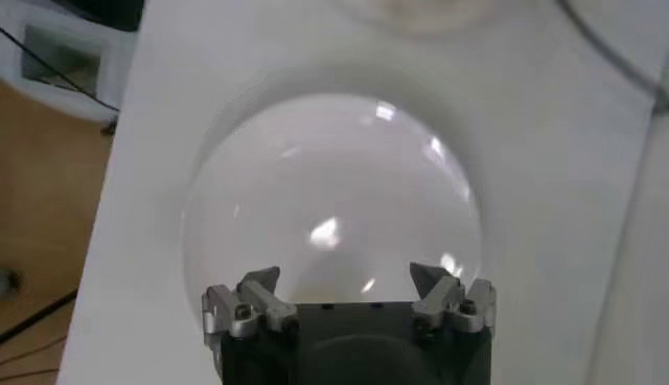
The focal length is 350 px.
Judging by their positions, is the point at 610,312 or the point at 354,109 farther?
the point at 610,312

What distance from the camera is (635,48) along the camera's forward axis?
0.42 m

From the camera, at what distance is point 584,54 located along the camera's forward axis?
41.1cm

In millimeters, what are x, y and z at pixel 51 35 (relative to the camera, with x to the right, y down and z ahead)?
(-678, -388, 811)

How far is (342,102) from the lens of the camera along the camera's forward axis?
0.35 m

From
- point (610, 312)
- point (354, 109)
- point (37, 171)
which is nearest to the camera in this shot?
point (354, 109)

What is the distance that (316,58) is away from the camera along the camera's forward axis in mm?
373

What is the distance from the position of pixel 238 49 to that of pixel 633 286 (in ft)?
1.80

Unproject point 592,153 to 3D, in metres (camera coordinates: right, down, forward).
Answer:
(0.312, -0.055, 0.417)

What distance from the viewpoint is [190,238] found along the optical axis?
1.116ft

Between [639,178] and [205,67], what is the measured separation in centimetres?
53.0

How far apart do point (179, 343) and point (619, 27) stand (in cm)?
62.7

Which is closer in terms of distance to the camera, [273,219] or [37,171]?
[273,219]

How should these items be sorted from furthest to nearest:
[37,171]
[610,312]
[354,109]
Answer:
1. [37,171]
2. [610,312]
3. [354,109]

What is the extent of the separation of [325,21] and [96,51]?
0.77m

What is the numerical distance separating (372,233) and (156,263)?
23.2cm

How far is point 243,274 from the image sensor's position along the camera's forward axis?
14.37 inches

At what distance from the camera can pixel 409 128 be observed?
1.199ft

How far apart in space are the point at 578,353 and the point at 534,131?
28.2 centimetres

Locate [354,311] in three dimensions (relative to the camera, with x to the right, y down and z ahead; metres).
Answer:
(0.009, 0.053, 0.164)

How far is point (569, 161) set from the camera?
1.358 feet

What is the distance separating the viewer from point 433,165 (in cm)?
37.5

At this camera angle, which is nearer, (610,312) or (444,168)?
(444,168)
